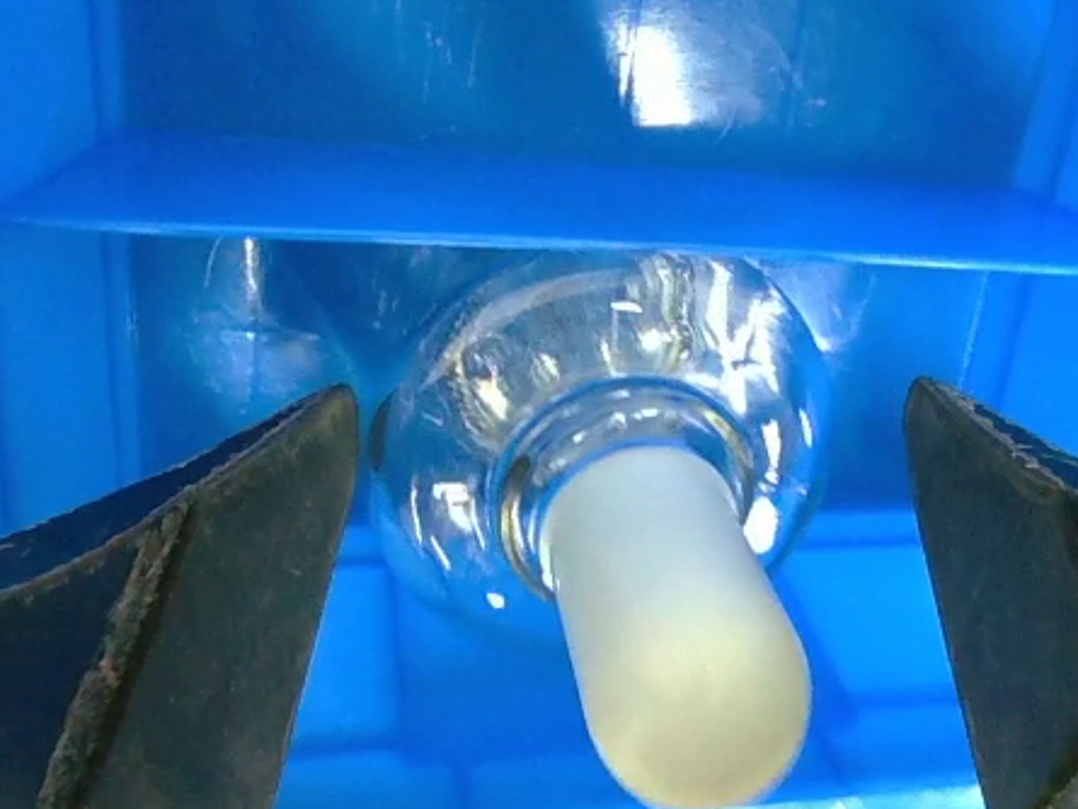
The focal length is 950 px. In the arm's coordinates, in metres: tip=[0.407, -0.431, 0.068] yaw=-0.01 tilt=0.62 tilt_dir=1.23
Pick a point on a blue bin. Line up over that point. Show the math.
Blue bin: at (274, 18)
Where the gripper would land: (630, 405)
Gap right in the picture: about -0.052 m
Gap up in the picture: about 0.058 m
Picture right, in the arm's axes = (cos(yaw), sin(yaw)) = (cos(-0.01), sin(-0.01)) = (1.000, -0.010)
Picture up, in the arm's axes = (-sin(yaw), cos(yaw)) = (0.010, 1.000)
Move = gap right * picture right + gap up * picture up = -0.052 * (1.000, -0.010) + 0.058 * (0.010, 1.000) = (-0.051, 0.059) m
Target = tip + move = (0.407, -0.431) + (-0.051, 0.059) = (0.356, -0.372) m
Length of the move = sqrt((-0.051)^2 + 0.059^2) = 0.078 m
Lined up before the move (within 0.02 m)? 0.078 >= 0.02, so no
